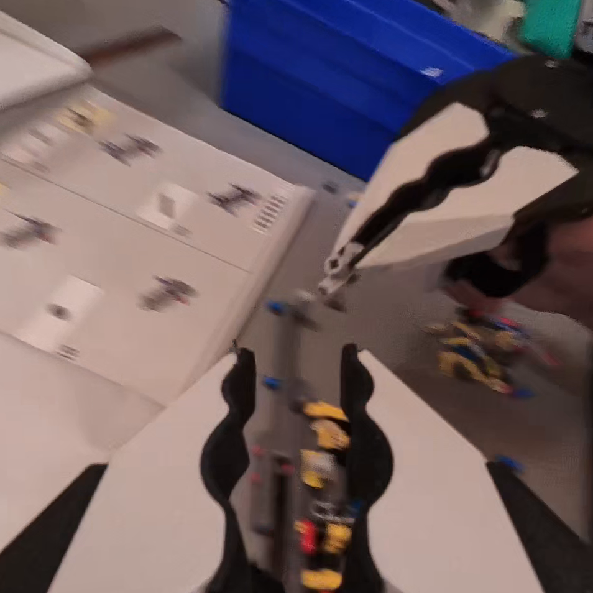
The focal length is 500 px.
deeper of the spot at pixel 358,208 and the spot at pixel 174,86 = spot at pixel 174,86
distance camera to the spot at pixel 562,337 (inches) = 16.9
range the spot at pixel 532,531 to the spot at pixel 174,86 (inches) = 20.6
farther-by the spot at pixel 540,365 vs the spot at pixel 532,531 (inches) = 12.4
